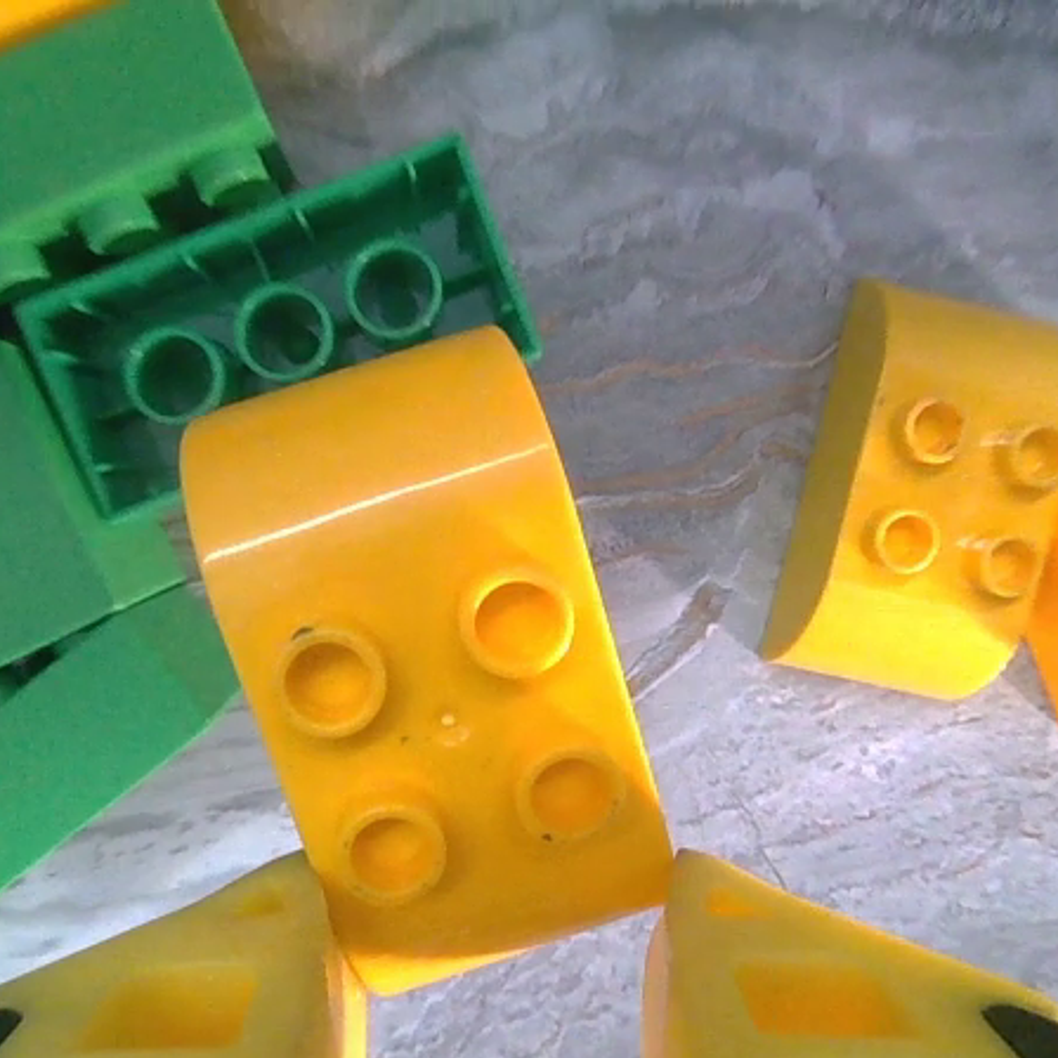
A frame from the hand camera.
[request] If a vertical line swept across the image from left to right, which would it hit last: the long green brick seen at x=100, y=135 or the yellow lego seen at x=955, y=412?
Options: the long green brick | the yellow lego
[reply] the yellow lego
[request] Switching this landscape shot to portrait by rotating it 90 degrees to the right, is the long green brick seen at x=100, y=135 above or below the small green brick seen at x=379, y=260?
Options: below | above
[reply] above
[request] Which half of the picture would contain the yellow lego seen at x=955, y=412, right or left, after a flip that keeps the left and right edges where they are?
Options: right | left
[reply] right
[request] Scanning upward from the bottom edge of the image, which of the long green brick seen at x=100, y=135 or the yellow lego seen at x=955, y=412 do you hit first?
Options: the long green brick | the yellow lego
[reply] the yellow lego
